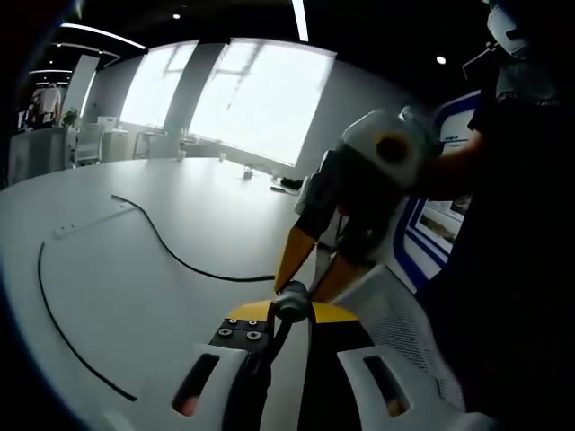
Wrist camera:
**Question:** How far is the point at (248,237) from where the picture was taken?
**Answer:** 0.58 m

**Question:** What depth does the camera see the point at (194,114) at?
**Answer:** 2.50 m

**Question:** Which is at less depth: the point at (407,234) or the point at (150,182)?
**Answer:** the point at (150,182)

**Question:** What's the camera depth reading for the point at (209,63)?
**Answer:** 2.22 m

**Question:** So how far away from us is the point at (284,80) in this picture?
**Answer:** 2.14 m

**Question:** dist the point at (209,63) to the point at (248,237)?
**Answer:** 3.39 m

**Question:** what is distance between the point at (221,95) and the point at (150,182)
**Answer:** 2.47 m

